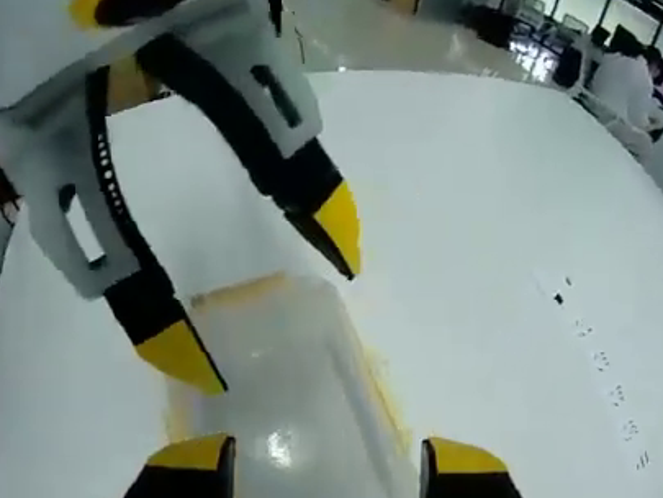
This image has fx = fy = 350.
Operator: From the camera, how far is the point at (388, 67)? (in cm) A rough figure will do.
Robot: 246
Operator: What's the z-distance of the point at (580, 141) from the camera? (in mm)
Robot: 550
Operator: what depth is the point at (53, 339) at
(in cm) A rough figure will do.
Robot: 23
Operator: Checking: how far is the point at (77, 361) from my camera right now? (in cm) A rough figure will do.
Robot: 22
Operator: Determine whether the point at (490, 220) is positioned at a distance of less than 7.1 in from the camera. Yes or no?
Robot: No
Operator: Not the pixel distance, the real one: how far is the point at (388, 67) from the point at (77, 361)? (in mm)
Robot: 2798
